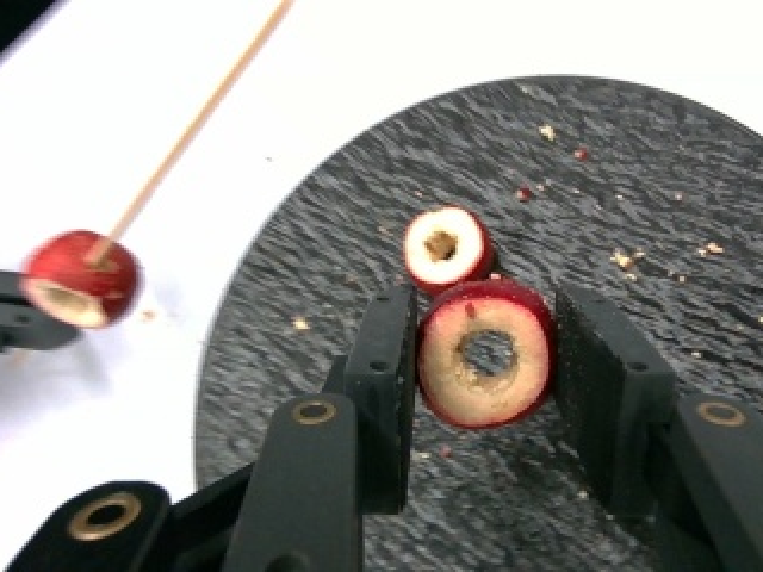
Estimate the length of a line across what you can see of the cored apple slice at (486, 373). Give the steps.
Actual span: about 2.8 cm
Edge pixels: (486, 280), (486, 425)
Span in pixels = 425 - 280 = 145 px
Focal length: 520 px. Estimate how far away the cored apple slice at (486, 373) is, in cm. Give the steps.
Distance from the camera = focal length * actual span / span in pixels = 520 * 2.8 / 145 = 10.0 cm
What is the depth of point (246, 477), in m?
0.07
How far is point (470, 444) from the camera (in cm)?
16.0
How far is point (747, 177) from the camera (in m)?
0.15
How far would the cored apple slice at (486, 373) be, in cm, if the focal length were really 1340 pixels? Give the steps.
Distance from the camera = focal length * actual span / span in pixels = 1340 * 2.8 / 145 = 25.9 cm
